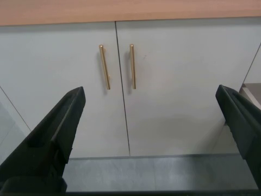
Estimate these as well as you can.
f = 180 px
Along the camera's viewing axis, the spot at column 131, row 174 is 929 mm out.
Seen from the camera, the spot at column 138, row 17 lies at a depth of 423 mm.
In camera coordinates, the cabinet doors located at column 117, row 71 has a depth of 548 mm.
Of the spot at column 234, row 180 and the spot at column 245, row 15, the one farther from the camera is the spot at column 234, row 180.
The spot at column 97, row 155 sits 879 mm from the camera.
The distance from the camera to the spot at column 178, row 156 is 981 mm.
